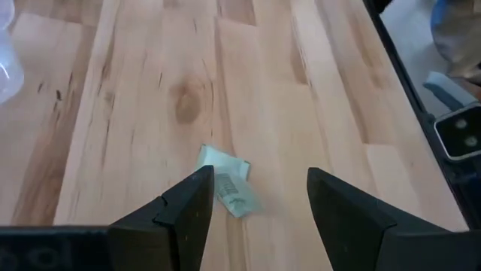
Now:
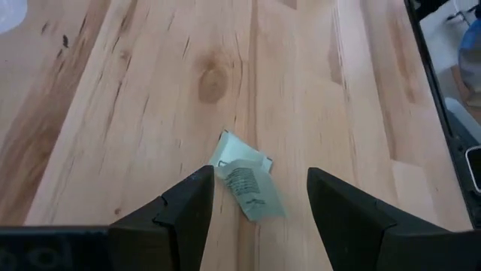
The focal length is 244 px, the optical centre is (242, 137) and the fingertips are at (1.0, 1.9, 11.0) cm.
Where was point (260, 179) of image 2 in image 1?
[239, 181]
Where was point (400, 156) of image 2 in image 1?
[372, 140]
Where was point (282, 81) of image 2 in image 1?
[250, 92]
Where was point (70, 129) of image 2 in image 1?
[72, 167]
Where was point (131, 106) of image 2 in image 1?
[121, 139]
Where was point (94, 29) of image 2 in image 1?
[80, 80]
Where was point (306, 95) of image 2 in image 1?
[274, 100]
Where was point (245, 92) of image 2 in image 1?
[217, 108]
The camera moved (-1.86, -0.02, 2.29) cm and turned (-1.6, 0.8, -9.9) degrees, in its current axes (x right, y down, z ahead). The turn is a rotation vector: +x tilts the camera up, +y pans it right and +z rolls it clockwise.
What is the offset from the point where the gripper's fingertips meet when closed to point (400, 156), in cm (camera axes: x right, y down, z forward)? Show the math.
Match in image 1: (372, 140)
Lens distortion: small
With the camera's turn undone = (372, 140) rotated by (1.6, -0.8, 9.9) degrees = (366, 155)
Disparity in x = 366 - 400 = -34 px
Pixels from centre = 366 - 242 = 124 px
Depth = (focal length · move right - pixels from centre · move ahead) / disparity = (244 · (-1.86) - 124 · 2.29) / (-34) = (-453.84 - 283.96) / (-34) = -737.8 / (-34) = 21.7 cm
Right of the camera = (x - centre x) · depth / focal length = (400 - 242) · 21.7 / 244 = 14.1 cm
Down from the camera = (y - centre y) · depth / focal length = (156 - 137) · 21.7 / 244 = 1.7 cm
From the fingertips = (right, down, depth) - fingertips = (14.1, 1.7, 21.7) - (1.0, 1.9, 11.0) = (13.1, -0.2, 10.7) cm
Would the fingertips close on that exact spot? no
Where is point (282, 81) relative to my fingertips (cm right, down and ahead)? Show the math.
Match in image 1: (250, 92)
Lens distortion: small
With the camera's turn undone = (250, 92) rotated by (1.6, -0.8, 9.9) degrees = (255, 87)
Disparity in x = 255 - 282 = -27 px
Pixels from centre = 255 - 242 = 13 px
Depth = (focal length · move right - pixels from centre · move ahead) / disparity = (244 · (-1.86) - 13 · 2.29) / (-27) = (-453.84 - 29.77) / (-27) = -483.61 / (-27) = 17.9 cm
Right of the camera = (x - centre x) · depth / focal length = (282 - 242) · 17.9 / 244 = 2.9 cm
Down from the camera = (y - centre y) · depth / focal length = (81 - 137) · 17.9 / 244 = -4.1 cm
From the fingertips = (right, down, depth) - fingertips = (2.9, -4.1, 17.9) - (1.0, 1.9, 11.0) = (1.9, -6.0, 6.9) cm
Would the fingertips close on that exact spot? no
